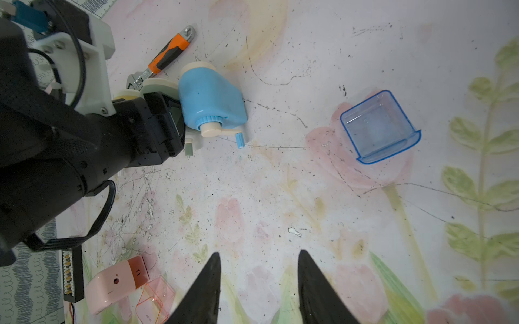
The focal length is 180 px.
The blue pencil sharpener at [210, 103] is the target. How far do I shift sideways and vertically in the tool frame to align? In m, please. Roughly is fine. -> 0.05 m left / 0.05 m up.
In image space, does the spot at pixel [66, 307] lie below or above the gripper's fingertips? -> Below.
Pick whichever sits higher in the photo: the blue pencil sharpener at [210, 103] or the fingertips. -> The blue pencil sharpener at [210, 103].
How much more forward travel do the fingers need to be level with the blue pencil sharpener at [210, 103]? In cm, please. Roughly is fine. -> 15 cm.
